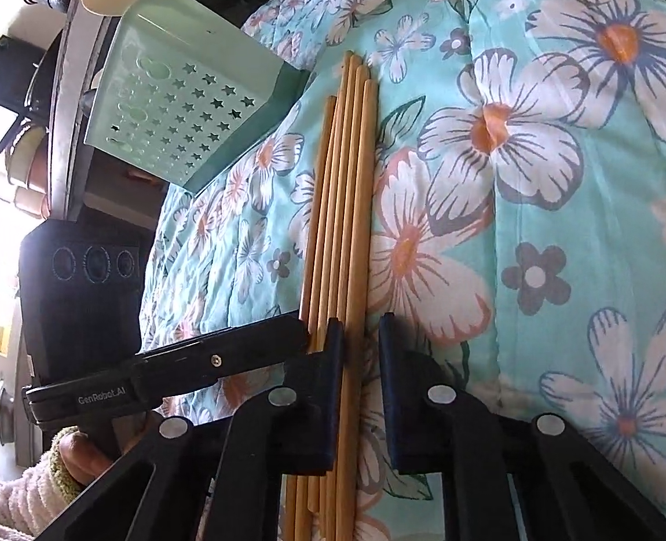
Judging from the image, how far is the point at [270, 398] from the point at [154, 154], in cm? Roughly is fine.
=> I'd say 29 centimetres.
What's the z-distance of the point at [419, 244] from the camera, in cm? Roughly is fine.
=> Around 11 centimetres.
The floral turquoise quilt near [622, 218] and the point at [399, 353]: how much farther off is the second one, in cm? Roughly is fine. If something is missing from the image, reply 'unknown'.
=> 3 centimetres behind.
